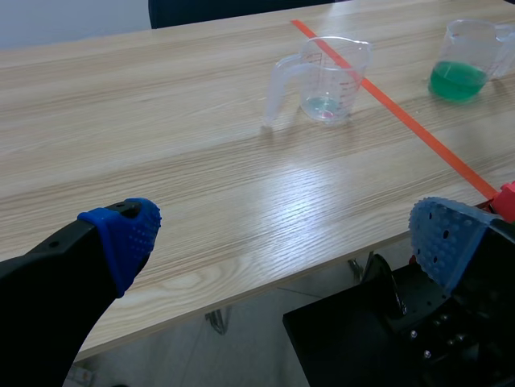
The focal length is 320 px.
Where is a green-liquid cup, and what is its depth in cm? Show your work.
Location: (466, 60)
Opposite edges: (467, 99), (479, 20)
Apparent span = √((479 - 467)² + (99 - 20)²) = 80 px
Real span ≈ 11.1 cm
Depth = focal length · real span / apparent span = 320 · 11.1 / 80 = 44.4 cm
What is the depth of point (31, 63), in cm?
54.3
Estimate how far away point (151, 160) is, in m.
0.395
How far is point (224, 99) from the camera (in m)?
0.481
